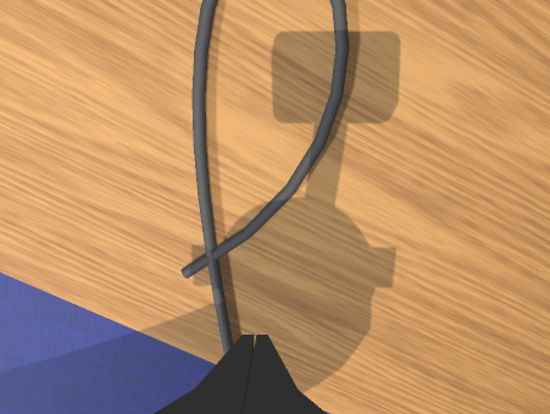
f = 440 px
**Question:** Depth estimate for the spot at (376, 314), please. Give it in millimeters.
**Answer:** 280 mm

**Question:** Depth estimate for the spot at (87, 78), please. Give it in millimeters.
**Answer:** 234 mm

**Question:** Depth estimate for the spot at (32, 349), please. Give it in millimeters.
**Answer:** 296 mm

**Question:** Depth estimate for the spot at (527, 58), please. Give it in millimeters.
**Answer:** 224 mm

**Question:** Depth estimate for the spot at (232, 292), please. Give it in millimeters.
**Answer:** 277 mm

